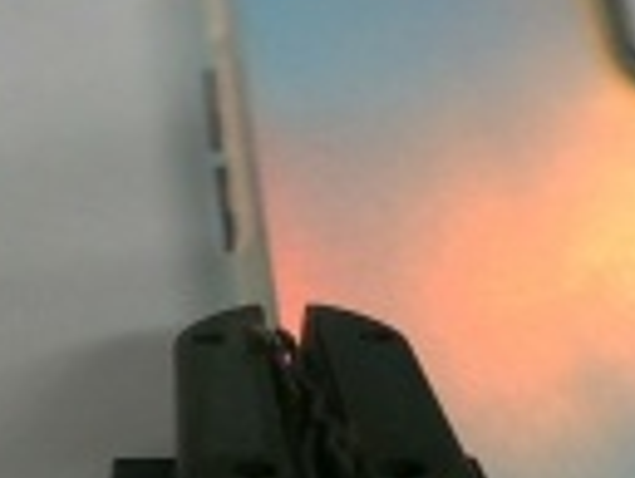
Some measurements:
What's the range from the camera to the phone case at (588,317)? approximately 127 millimetres
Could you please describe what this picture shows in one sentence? A blurry close-up shows dark gripper jaws at the edge of a flat, phone-like object with a blue, pink, orange and yellow pattern, lying on a plain grey surface.
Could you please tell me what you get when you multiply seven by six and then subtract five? Thirty-seven.
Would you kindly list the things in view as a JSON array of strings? ["dark gripper jaws", "flat phone-like object with a colourful pattern", "dark side buttons or slots", "plain grey surface"]
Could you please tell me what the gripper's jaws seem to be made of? Dark plastic or rubber, it seems.
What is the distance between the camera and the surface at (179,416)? approximately 85 millimetres
